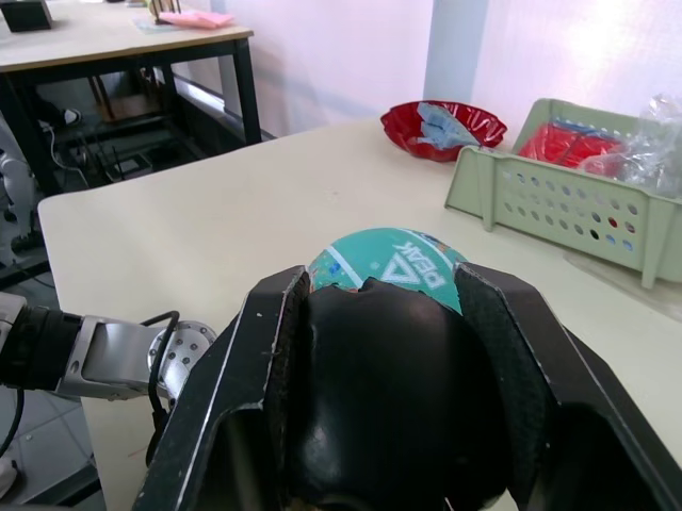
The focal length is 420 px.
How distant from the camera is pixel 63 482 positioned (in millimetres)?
861

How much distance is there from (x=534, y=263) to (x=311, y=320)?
527 millimetres

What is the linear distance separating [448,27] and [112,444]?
102.2 cm

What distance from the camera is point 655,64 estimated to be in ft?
2.17

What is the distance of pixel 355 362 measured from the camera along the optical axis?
7.0cm

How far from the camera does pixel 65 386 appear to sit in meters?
0.31

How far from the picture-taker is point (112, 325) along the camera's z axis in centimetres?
33.1

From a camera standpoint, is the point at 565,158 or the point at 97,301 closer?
the point at 97,301

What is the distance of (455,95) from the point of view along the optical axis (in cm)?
100.7

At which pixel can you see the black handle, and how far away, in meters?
(388, 426), 0.064 meters

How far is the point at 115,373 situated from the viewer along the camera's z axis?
31.9 cm

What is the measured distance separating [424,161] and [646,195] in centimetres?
37.6

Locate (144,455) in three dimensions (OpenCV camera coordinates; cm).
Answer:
(-17.7, 18.2, 35.8)

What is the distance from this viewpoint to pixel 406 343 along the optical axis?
72 mm

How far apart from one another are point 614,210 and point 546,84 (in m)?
0.44

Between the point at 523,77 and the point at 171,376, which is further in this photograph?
the point at 523,77

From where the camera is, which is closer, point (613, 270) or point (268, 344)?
point (268, 344)

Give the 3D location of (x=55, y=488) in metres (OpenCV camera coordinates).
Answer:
(-0.613, 0.508, 0.855)
